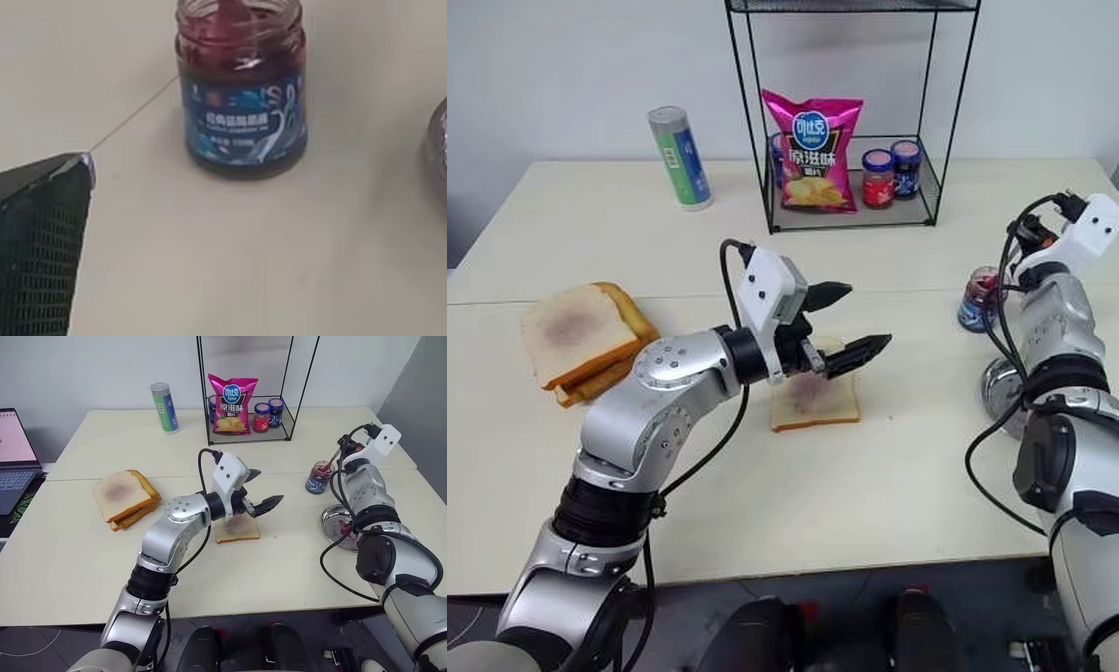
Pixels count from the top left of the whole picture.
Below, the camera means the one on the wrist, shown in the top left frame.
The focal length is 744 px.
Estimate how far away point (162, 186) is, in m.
0.336
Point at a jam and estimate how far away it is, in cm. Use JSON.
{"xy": [241, 42], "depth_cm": 29.9}
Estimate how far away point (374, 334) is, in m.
0.263
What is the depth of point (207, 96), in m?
0.311
